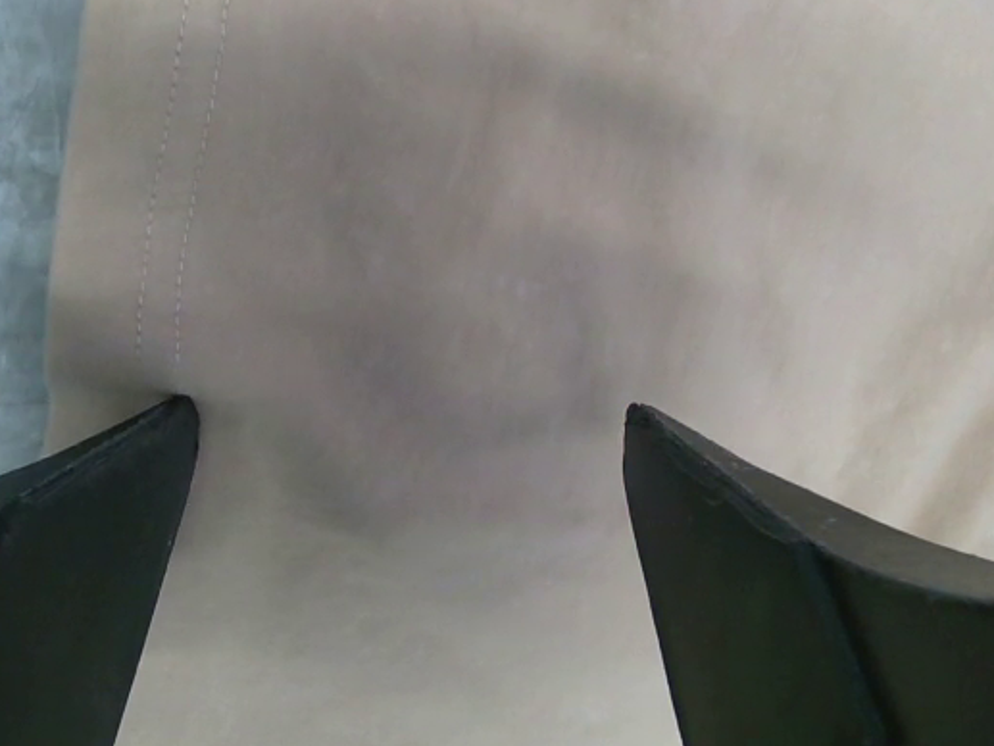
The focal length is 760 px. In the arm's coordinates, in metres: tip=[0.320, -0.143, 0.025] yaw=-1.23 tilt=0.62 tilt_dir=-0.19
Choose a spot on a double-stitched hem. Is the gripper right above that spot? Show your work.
Double-stitched hem: pixel (189, 114)
Where the gripper would land: (380, 383)
Error right in the image ≈ -0.034 m
Error up in the image ≈ 0.058 m
Image right, in the arm's axes = (cos(yaw), sin(yaw)) = (cos(-1.23), sin(-1.23)) = (0.334, -0.942)
Image up, in the arm's axes = (-sin(yaw), cos(yaw)) = (0.942, 0.334)
Move = error right * image right + error up * image up = -0.034 * (0.334, -0.942) + 0.058 * (0.942, 0.334) = (0.043, 0.051) m
Target = tip + move = (0.320, -0.143) + (0.043, 0.051) = (0.363, -0.092) m
Distance to move = sqrt(0.043^2 + 0.051^2) = 0.067 m
Lined up (within 0.02 m)? 0.067 >= 0.02, so no
